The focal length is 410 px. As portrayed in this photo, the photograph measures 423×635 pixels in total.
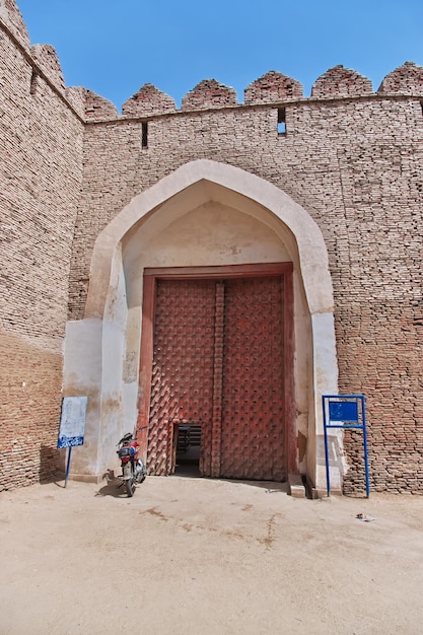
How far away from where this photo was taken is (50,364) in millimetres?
6113

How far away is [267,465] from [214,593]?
383 cm

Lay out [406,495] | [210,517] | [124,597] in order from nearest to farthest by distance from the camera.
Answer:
[124,597] < [210,517] < [406,495]

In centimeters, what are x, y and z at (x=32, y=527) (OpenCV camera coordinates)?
(-176, 207, 404)

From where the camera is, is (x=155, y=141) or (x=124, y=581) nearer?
(x=124, y=581)

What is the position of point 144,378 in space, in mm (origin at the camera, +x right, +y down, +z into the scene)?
(-1132, 1037, 6938)

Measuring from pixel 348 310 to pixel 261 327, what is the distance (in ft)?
5.18

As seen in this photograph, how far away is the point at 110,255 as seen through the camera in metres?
6.66

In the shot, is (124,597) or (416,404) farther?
(416,404)

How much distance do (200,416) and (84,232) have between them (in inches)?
143

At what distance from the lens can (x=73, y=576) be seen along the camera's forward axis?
298 cm

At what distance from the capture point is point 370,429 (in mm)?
5605

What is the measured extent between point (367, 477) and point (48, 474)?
4.40 m

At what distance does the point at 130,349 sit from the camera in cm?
705

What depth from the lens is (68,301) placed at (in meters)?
6.62

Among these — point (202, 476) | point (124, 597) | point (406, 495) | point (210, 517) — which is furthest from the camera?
point (202, 476)

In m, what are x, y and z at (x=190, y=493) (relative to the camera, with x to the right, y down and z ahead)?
(-0.29, 2.42, 5.63)

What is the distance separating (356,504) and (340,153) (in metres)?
5.18

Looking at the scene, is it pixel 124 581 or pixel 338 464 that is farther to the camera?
pixel 338 464

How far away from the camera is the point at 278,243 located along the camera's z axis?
23.0ft

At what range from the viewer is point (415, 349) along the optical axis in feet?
18.9

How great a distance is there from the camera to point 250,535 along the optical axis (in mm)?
3943

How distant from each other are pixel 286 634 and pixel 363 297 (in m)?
4.56
